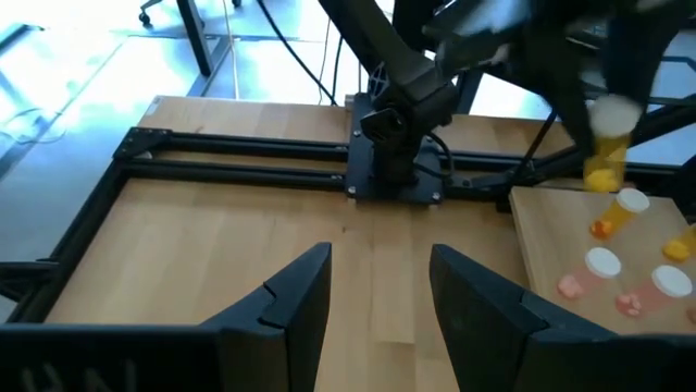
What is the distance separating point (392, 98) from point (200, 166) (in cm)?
27.0

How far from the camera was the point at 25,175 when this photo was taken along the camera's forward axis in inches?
60.28

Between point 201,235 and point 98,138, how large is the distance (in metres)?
1.683

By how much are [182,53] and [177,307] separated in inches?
87.94

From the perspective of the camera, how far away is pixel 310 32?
2.327m

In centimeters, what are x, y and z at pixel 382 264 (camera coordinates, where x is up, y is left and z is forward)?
(-7.5, -3.6, 40.8)

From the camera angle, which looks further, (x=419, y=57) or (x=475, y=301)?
(x=419, y=57)

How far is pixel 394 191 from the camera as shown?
0.443m

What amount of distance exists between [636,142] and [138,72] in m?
2.381

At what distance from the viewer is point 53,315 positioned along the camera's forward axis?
1.165 ft

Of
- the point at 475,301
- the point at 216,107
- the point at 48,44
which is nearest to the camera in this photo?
the point at 475,301

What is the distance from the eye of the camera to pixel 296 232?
43.0cm

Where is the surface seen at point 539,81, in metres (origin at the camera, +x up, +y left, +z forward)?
(0.078, -0.125, 0.230)

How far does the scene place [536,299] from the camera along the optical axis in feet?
0.228

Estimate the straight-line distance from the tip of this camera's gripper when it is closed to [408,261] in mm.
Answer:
312

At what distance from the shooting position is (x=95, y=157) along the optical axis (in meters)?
1.615

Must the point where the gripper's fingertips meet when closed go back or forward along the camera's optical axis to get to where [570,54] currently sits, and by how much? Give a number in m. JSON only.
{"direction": "forward", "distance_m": 0.112}

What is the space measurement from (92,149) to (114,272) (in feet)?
5.283

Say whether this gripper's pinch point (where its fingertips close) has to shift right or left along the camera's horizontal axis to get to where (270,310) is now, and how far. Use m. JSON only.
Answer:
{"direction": "left", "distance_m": 0.025}

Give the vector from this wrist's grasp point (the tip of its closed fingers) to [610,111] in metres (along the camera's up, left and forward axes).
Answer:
(0.078, -0.165, 0.125)

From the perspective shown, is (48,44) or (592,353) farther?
(48,44)

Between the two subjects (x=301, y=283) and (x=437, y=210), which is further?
(x=437, y=210)

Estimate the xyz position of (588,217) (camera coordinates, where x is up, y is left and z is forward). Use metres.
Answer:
(-0.021, -0.273, 0.401)

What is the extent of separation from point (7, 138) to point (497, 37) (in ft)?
7.444

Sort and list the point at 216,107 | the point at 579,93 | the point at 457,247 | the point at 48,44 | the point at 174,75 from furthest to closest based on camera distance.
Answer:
the point at 48,44, the point at 174,75, the point at 216,107, the point at 457,247, the point at 579,93

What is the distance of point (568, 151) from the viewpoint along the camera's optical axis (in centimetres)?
40.8

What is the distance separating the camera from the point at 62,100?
186.6 cm
